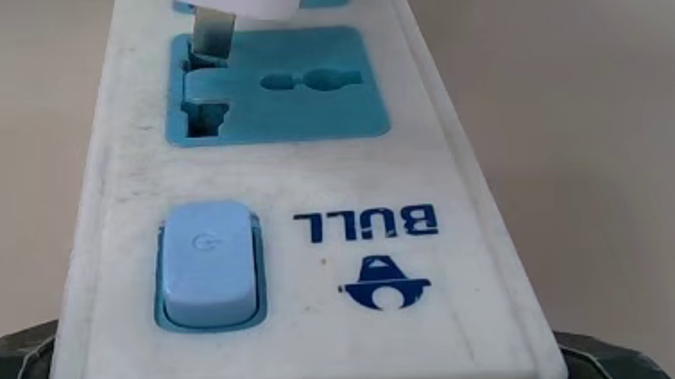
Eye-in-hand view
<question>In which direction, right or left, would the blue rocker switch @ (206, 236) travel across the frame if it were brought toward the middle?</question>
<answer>right</answer>
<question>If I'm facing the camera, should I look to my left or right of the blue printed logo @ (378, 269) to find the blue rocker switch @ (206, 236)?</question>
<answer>right</answer>
